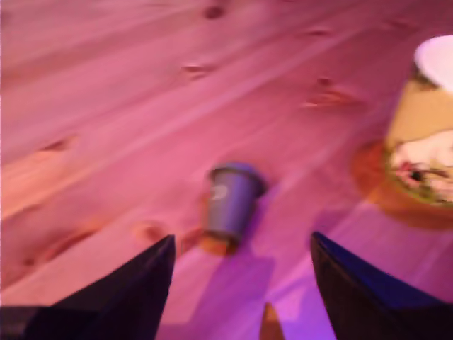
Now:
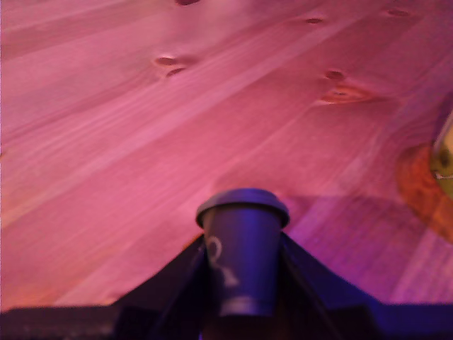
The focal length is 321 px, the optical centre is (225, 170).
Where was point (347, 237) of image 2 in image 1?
[303, 200]
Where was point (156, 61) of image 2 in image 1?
[183, 68]
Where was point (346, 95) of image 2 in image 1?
[330, 99]
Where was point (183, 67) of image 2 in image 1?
[203, 74]
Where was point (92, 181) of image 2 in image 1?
[133, 155]
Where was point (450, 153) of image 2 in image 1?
[388, 145]
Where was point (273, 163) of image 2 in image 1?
[261, 148]
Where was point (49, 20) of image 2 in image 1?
[103, 33]
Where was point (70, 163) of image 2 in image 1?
[119, 142]
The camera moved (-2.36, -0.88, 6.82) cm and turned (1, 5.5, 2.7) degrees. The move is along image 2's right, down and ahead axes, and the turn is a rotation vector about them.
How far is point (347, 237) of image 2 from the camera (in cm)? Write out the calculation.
In image 1: (303, 200)
Lens distortion: small
Without the rotation = (303, 200) rotated by (-1, -5.5, -2.7) degrees = (273, 202)
Parallax in x = 273 - 347 = -74 px
Pixels from centre = 273 - 225 = 48 px
Depth = (focal length * move right - pixels from centre * move ahead) / parallax = (321 * (-2.36) - 48 * 6.82) / (-74) = (-757.56 - 327.36) / (-74) = -1084.92 / (-74) = 14.7 cm
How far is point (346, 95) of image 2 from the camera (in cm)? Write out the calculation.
In image 1: (330, 99)
Lens distortion: small
Without the rotation = (330, 99) rotated by (-1, -5.5, -2.7) degrees = (293, 103)
Parallax in x = 293 - 346 = -53 px
Pixels from centre = 293 - 225 = 68 px
Depth = (focal length * move right - pixels from centre * move ahead) / parallax = (321 * (-2.36) - 68 * 6.82) / (-53) = (-757.56 - 463.76) / (-53) = -1221.32 / (-53) = 23.0 cm
